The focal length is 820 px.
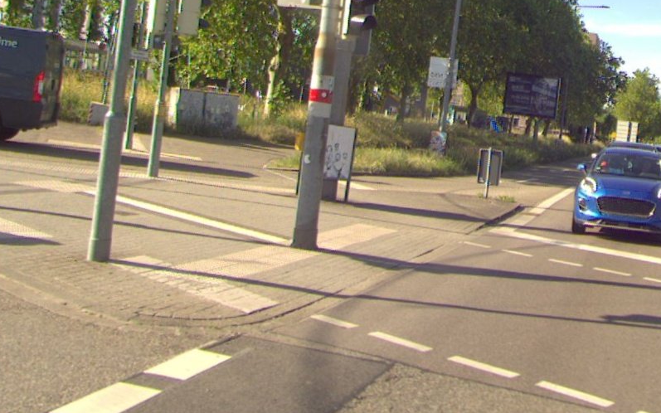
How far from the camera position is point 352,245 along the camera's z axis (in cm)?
1016

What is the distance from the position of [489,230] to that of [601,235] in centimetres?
212

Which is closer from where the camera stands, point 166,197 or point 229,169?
point 166,197

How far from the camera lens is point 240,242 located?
948 centimetres

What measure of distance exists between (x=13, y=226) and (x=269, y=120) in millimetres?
25803

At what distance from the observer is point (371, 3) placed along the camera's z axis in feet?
29.3

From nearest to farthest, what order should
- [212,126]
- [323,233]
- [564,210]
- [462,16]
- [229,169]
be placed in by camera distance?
1. [323,233]
2. [564,210]
3. [229,169]
4. [212,126]
5. [462,16]

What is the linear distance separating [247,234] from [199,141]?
16.3 meters

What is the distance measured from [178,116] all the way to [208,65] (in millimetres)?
4981

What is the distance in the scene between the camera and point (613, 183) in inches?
521

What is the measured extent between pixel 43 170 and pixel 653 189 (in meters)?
9.82

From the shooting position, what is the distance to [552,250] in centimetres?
1162

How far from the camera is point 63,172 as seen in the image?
1440 cm

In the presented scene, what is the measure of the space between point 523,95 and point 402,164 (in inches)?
1300

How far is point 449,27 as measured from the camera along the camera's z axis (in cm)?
3365

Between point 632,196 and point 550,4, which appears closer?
point 632,196

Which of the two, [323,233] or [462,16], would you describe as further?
[462,16]

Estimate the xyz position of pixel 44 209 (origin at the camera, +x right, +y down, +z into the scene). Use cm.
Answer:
(-310, 0, 1014)

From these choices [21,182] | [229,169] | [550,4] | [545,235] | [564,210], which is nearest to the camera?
[21,182]

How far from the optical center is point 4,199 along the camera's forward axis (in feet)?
34.8

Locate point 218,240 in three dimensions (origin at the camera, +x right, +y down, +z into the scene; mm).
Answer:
(-1158, 344, 9434)

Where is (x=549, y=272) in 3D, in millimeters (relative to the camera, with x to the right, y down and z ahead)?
(2588, 781, 9558)

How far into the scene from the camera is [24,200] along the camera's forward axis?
10.7m
